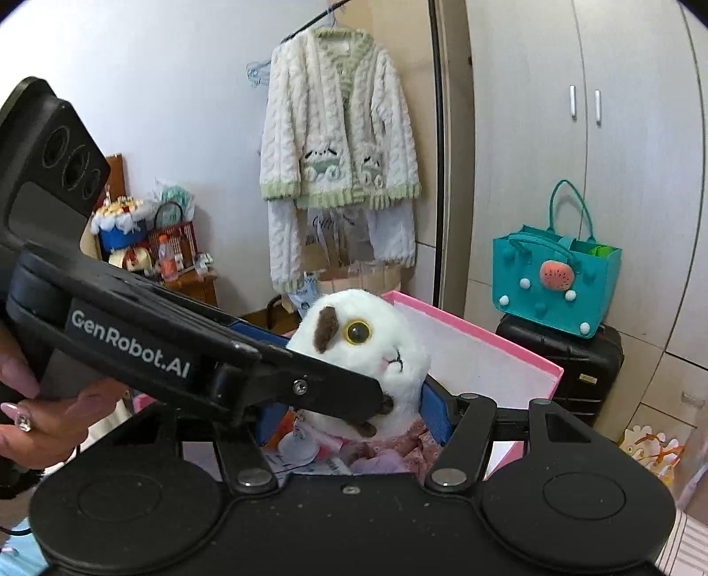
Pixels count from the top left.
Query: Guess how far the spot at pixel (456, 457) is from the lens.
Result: 6.2 cm
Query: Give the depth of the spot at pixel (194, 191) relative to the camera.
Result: 132.7 cm
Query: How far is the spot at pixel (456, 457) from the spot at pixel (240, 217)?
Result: 161.8 cm
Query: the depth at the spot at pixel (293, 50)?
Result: 79.7 cm
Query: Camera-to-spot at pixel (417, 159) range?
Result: 116.3 cm
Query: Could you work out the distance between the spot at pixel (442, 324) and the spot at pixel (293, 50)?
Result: 99.7 cm
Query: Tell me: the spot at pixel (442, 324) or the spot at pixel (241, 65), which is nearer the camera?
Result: the spot at pixel (442, 324)
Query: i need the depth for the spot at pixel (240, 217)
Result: 150.3 cm
